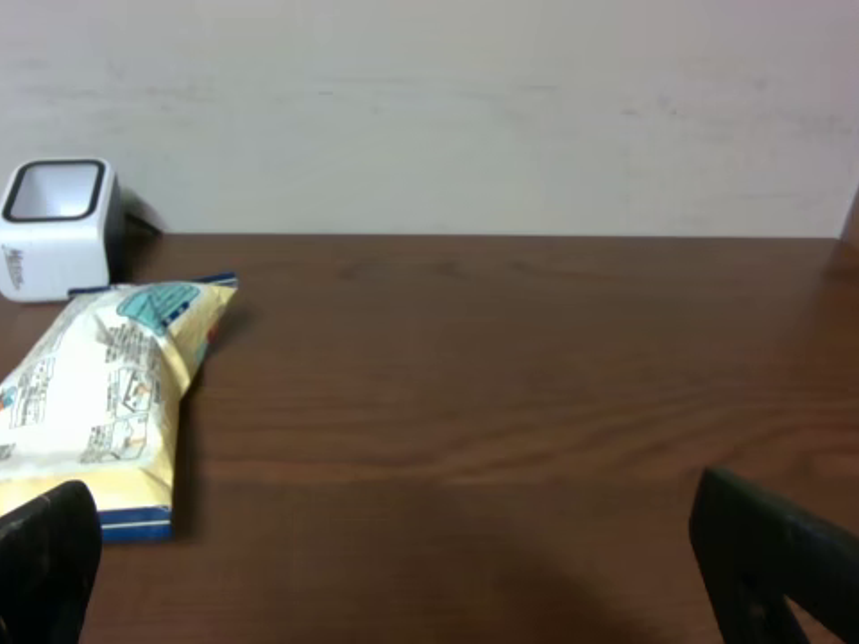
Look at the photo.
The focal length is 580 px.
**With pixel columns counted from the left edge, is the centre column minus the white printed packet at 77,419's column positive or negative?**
Positive.

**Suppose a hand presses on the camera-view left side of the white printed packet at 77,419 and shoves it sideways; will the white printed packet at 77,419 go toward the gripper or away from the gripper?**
Toward the gripper.

